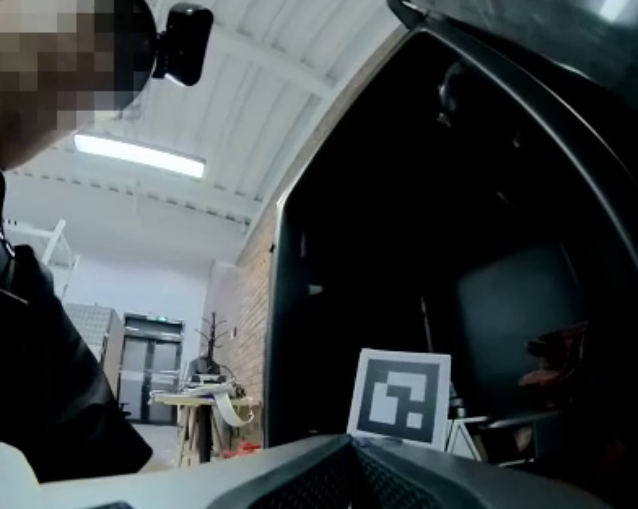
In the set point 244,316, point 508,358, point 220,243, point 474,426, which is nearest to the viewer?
point 474,426

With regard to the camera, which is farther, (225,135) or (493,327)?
(225,135)

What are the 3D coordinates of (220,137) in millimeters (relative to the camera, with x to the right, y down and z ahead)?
(-888, -1077, 2193)

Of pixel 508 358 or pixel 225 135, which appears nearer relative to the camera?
pixel 508 358

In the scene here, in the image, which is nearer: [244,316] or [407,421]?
[407,421]

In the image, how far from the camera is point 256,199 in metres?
2.853

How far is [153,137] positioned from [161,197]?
2.603 ft

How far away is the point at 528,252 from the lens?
1.033ft

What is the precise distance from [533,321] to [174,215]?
10.662 feet

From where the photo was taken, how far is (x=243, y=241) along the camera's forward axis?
2988 millimetres

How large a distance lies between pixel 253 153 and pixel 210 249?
1235 mm

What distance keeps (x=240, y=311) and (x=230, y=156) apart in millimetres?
1474

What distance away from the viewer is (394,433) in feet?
0.381

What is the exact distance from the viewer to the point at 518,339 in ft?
0.937

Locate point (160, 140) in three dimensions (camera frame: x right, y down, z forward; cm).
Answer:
(-144.8, -109.5, 211.3)

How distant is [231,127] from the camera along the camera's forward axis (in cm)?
213.2

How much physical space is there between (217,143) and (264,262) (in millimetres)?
1249

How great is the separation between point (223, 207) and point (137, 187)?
3.172 feet

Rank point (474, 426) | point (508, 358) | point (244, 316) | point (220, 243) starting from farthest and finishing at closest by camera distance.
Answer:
point (220, 243)
point (244, 316)
point (508, 358)
point (474, 426)

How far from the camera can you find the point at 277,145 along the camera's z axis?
232.1cm

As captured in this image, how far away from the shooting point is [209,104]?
1.928m

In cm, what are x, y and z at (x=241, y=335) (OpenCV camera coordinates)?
(-68.2, 67.4, 201.9)

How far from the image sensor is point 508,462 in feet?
0.294
